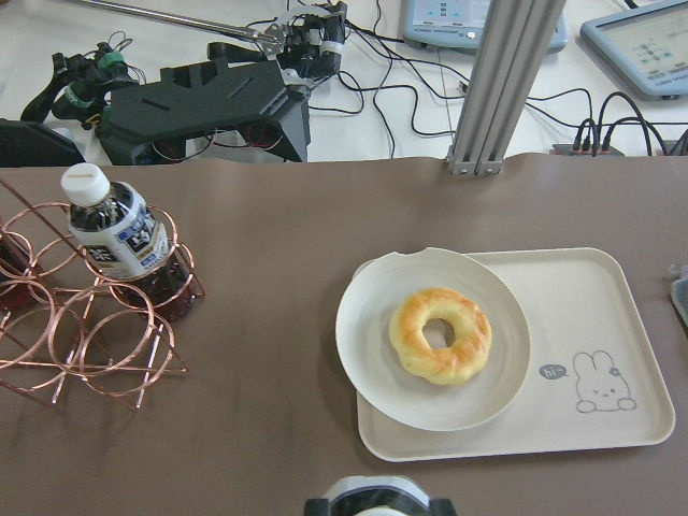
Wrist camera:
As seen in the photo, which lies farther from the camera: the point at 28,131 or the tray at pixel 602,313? The point at 28,131
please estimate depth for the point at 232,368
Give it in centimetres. 52.3 centimetres
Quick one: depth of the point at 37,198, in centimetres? 64.4 centimetres
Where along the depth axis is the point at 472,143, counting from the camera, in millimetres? 602 millimetres
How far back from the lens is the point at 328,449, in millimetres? 480 millimetres
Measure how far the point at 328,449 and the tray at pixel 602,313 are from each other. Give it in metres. 0.330 metres
